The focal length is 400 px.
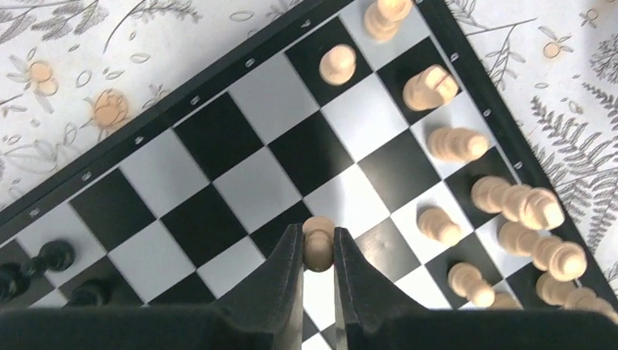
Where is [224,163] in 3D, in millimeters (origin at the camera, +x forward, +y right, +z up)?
(195, -41, 6)

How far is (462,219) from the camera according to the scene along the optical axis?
0.648 ft

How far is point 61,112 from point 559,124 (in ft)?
0.866

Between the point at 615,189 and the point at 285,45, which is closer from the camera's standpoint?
the point at 285,45

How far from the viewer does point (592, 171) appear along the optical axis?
211mm

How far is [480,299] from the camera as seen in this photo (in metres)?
0.173

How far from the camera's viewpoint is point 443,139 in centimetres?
17.9

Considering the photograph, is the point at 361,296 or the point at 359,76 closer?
the point at 361,296

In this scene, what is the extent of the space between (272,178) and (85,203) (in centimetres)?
9.2

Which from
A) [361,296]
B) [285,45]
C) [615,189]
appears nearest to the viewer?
[361,296]

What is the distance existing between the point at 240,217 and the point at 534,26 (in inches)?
7.18

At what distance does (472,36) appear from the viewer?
204 millimetres

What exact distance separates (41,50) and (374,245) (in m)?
0.195

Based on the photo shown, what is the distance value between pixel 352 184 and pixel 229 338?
0.521 ft

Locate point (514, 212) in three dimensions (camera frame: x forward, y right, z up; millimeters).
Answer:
(158, 85, -16)

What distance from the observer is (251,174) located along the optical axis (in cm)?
19.5

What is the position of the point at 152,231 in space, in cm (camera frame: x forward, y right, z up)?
(19.8, -7.7, -2.8)

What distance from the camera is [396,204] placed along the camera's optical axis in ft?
0.645

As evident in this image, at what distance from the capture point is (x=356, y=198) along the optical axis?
0.645ft

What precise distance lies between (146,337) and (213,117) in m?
0.168

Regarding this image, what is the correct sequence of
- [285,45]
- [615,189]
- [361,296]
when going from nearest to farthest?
1. [361,296]
2. [285,45]
3. [615,189]

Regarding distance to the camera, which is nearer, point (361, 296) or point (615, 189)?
point (361, 296)

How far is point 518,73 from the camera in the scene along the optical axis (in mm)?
206
